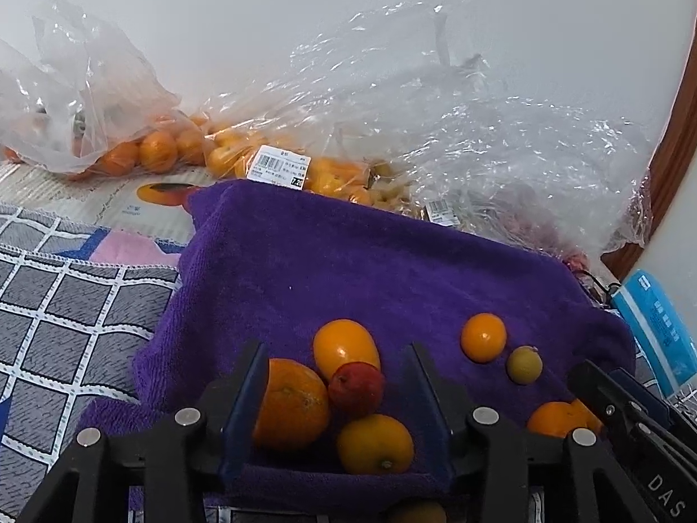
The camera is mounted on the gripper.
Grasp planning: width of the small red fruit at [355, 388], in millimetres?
Somewhere near 24 mm.
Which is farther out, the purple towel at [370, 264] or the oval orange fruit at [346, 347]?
I'd go with the purple towel.
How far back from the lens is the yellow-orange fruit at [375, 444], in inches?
About 4.9 in from the camera.
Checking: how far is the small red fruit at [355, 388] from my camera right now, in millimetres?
I'd estimate 139 mm.
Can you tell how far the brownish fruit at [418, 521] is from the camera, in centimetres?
The camera is 11.2 cm from the brownish fruit at [418, 521].
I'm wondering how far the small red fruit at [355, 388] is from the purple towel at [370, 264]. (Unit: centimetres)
About 13.8 cm apart.
